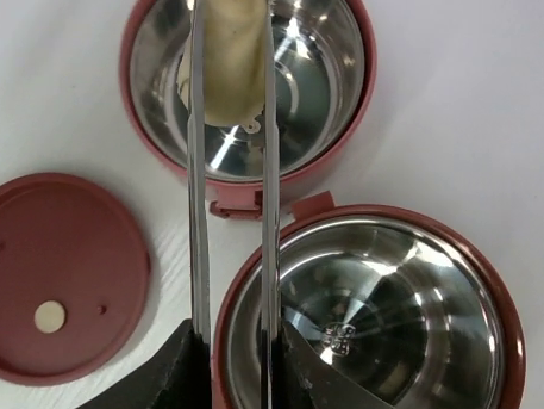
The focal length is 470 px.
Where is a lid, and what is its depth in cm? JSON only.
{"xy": [47, 270], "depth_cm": 31.9}
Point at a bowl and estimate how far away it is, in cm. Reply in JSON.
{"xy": [324, 47], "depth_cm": 28.1}
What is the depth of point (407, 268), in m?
0.259
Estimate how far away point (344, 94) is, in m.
0.273
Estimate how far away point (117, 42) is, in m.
0.327
